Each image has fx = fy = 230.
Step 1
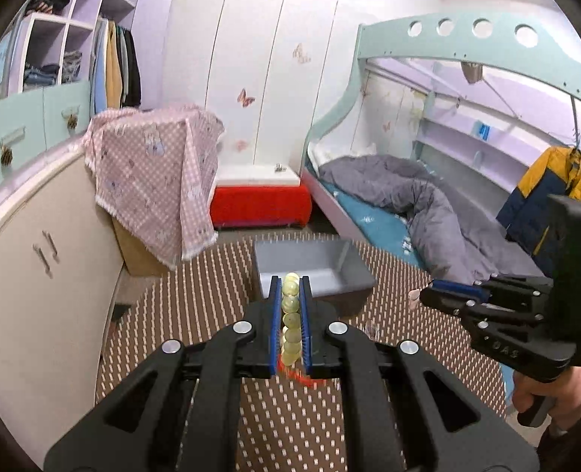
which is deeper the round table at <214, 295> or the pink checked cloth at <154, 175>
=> the pink checked cloth
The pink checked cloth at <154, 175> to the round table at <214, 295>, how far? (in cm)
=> 75.5 centimetres
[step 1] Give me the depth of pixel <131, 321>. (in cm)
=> 22.9 centimetres
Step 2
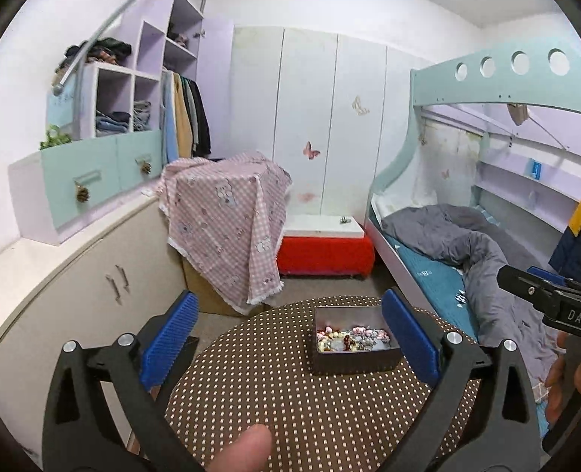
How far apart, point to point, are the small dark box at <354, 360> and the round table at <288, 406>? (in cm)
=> 11.4 centimetres
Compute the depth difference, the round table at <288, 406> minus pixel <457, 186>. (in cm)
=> -141.7 centimetres
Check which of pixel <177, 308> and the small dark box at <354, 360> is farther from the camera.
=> the small dark box at <354, 360>
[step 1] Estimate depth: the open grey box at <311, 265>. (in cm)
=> 34.8 centimetres
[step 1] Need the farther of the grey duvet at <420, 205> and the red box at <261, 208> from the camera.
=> the red box
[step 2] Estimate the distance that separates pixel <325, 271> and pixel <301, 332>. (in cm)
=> 124.9 centimetres
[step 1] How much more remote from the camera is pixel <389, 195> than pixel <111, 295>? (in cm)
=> 32.8 centimetres
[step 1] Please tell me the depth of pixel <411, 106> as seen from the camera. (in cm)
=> 165.5 centimetres
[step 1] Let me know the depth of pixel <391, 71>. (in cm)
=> 138.6 centimetres
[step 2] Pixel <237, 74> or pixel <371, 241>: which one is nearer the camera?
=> pixel <237, 74>
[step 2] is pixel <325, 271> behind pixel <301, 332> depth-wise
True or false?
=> true
